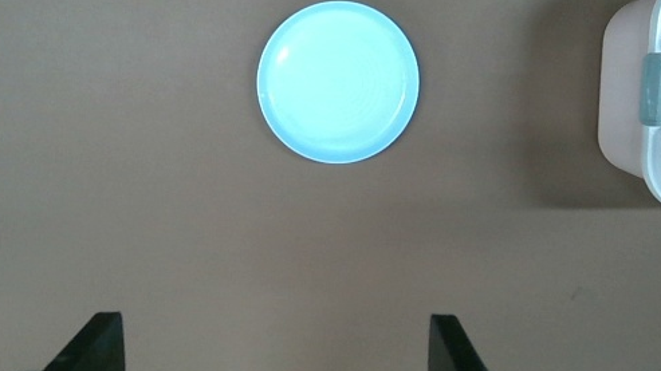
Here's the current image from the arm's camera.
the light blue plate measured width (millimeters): 186
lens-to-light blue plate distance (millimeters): 613
